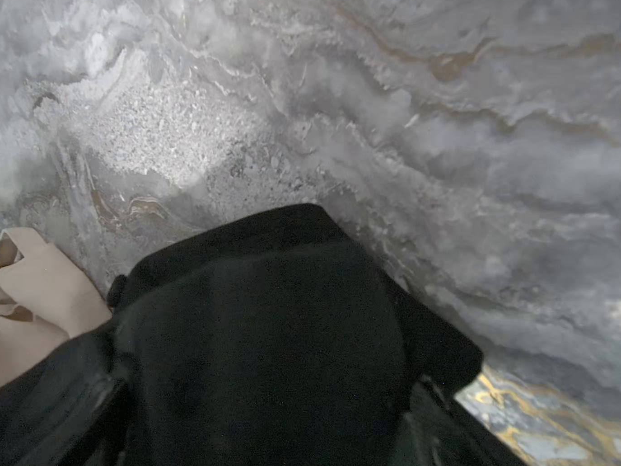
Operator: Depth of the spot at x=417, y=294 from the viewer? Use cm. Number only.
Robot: 11.2
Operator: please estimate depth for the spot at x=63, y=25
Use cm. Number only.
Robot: 15.4
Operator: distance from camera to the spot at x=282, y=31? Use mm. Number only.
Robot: 106
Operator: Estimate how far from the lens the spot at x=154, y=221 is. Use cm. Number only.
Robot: 16.4
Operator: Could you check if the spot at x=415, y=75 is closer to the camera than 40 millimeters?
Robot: No.
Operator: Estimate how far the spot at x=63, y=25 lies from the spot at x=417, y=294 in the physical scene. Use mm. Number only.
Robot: 226
